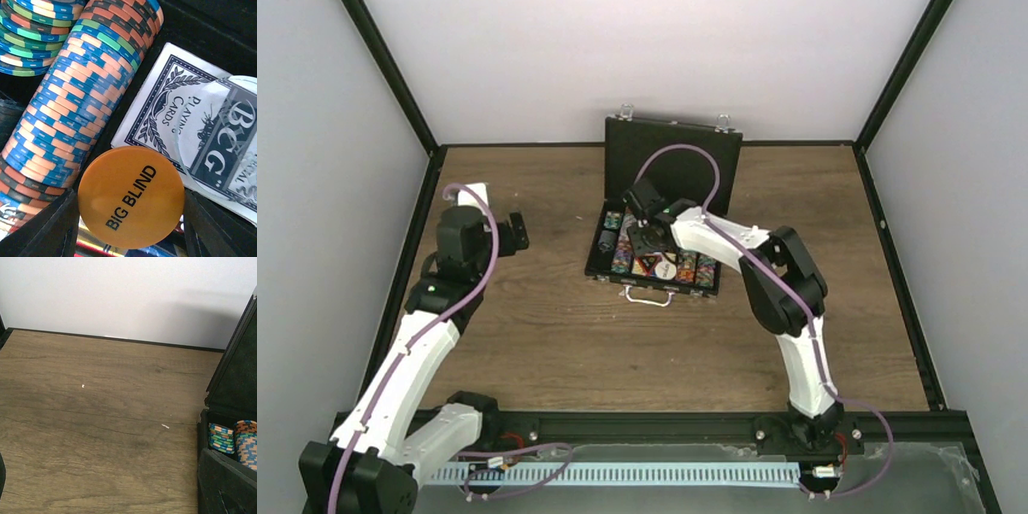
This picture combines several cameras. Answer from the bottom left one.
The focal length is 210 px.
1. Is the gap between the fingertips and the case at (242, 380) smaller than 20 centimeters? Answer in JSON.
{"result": false}
